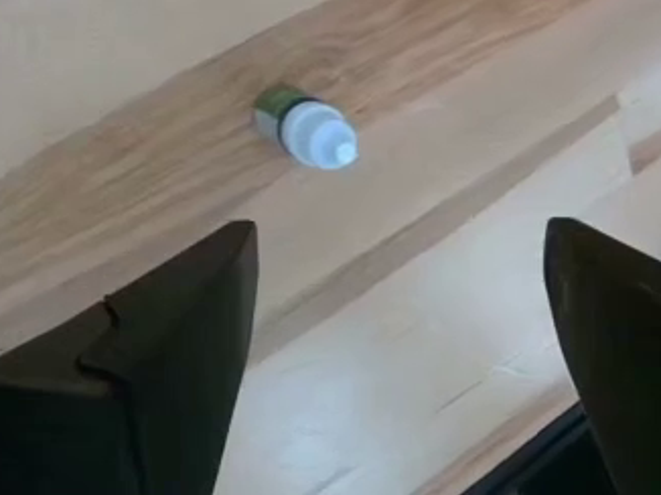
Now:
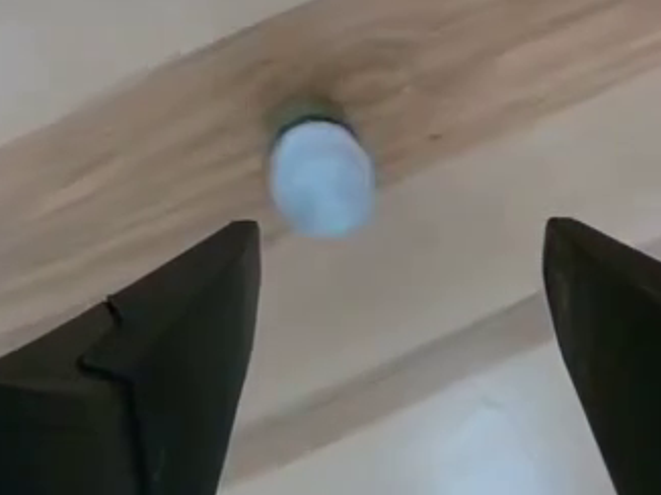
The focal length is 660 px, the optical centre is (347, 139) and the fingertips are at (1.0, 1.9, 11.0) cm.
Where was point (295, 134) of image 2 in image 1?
[301, 108]
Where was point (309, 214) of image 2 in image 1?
[329, 156]
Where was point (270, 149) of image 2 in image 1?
[279, 120]
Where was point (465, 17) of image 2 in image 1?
[374, 31]
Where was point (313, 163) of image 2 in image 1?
[325, 123]
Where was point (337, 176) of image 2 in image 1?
[341, 131]
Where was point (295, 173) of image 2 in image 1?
[311, 132]
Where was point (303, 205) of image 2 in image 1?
[322, 152]
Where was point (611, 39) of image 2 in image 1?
[460, 42]
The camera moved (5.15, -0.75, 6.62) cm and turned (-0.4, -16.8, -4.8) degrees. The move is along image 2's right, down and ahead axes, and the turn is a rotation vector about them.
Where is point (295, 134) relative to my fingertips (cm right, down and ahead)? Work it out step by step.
Same point in image 1: (301, 108)
Lens distortion: small
Corrected for the turn = (301, 108) rotated by (0.4, 16.8, 4.8) degrees = (500, 107)
Shift in x = 500 - 295 = 205 px
Pixels from centre = 500 - 347 = 153 px
Depth = (focal length · move right - pixels from centre · move ahead) / shift = (660 · 5.15 - 153 · 6.62) / 205 = (3399 - 1012.86) / 205 = 2386.14 / 205 = 11.6 cm
Right of the camera = (x - centre x) · depth / focal length = (295 - 347) · 11.6 / 660 = -0.9 cm
Down from the camera = (y - centre y) · depth / focal length = (134 - 139) · 11.6 / 660 = -0.1 cm
Offset = (right, down, depth) - fingertips = (-0.9, -0.1, 11.6) - (1.0, 1.9, 11.0) = (-1.9, -2.0, 0.6) cm
If I closed now, would that point be between the fingertips? maybe
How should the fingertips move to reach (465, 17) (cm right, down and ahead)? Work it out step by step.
Same point in image 1: (374, 31)
Lens distortion: small
Corrected for the turn = (374, 31) rotated by (0.4, 16.8, 4.8) degrees = (586, 31)
Shift in x = 586 - 465 = 121 px
Pixels from centre = 586 - 347 = 239 px
Depth = (focal length · move right - pixels from centre · move ahead) / shift = (660 · 5.15 - 239 · 6.62) / 121 = (3399 - 1582.18) / 121 = 1816.82 / 121 = 15.0 cm
Right of the camera = (x - centre x) · depth / focal length = (465 - 347) · 15.0 / 660 = 2.7 cm
Down from the camera = (y - centre y) · depth / focal length = (17 - 139) · 15.0 / 660 = -2.8 cm
Offset = (right, down, depth) - fingertips = (2.7, -2.8, 15.0) - (1.0, 1.9, 11.0) = (1.7, -4.7, 4.0) cm
If I closed now, would that point be between the fingertips? no
